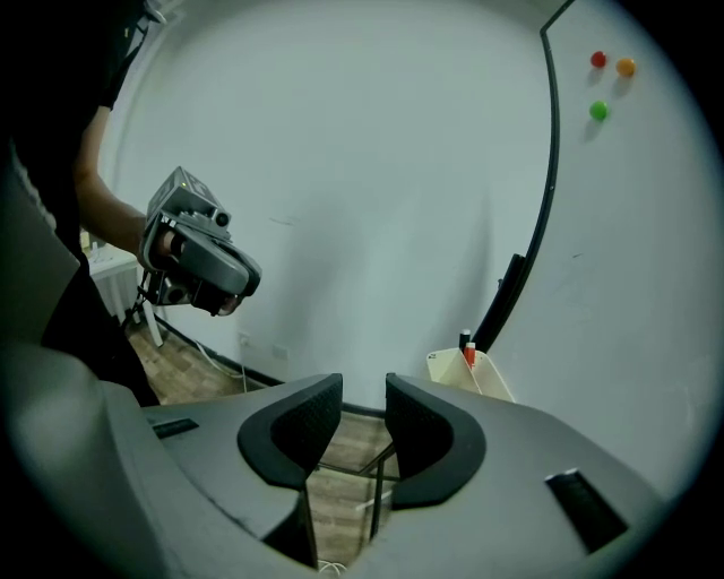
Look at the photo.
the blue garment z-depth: No blue garment in this image
